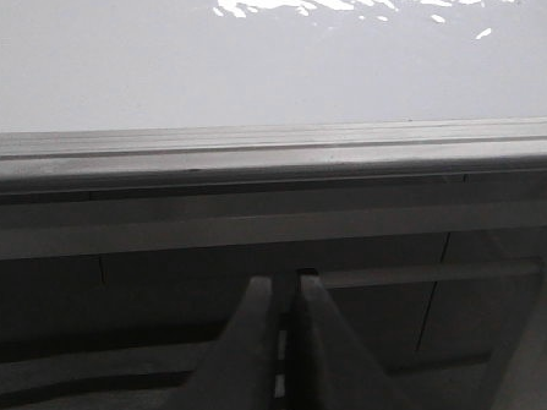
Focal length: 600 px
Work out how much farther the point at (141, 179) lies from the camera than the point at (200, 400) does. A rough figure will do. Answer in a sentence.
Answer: Behind the point at (200, 400), at a greater camera distance, sits the point at (141, 179), by 16 centimetres.
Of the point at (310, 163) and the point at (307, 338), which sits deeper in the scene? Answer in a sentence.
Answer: Out of the point at (310, 163) and the point at (307, 338), the one further from the camera is the point at (310, 163).
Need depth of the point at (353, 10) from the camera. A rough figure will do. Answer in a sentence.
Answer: Seen from the camera, the point at (353, 10) lies at a depth of 25 centimetres.
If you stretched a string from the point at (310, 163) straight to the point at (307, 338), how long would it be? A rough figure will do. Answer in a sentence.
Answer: The segment joining the point at (310, 163) and the point at (307, 338) has a length of 15 centimetres.
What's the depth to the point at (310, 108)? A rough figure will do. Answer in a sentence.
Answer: From the look of it, the point at (310, 108) is 25 centimetres from the camera.
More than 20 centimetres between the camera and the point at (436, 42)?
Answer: yes
